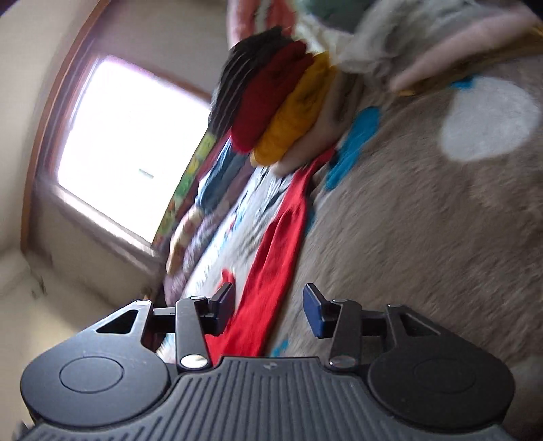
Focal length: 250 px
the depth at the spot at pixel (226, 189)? Approx. 137.8 centimeters
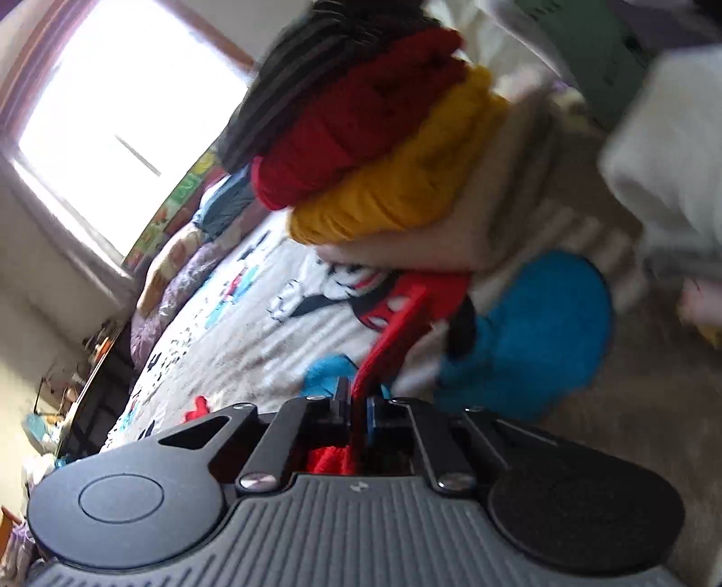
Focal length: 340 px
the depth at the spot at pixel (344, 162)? Approx. 20.2 centimeters
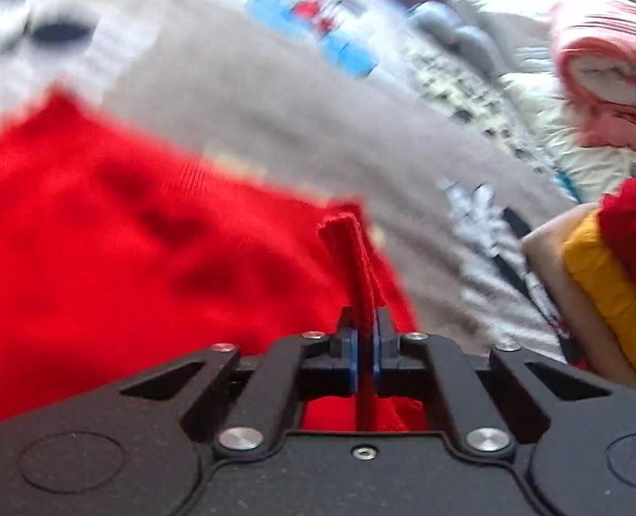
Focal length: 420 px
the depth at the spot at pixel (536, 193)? Approx. 54.5 centimeters
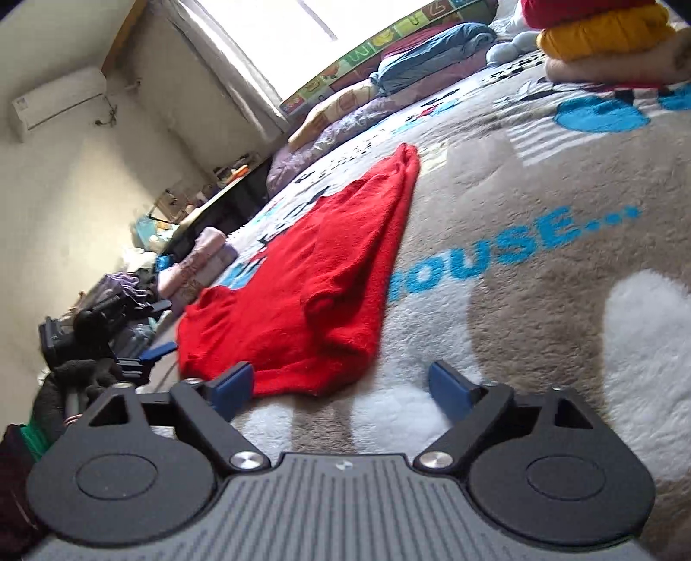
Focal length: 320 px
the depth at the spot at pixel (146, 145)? Approx. 195.5 centimeters
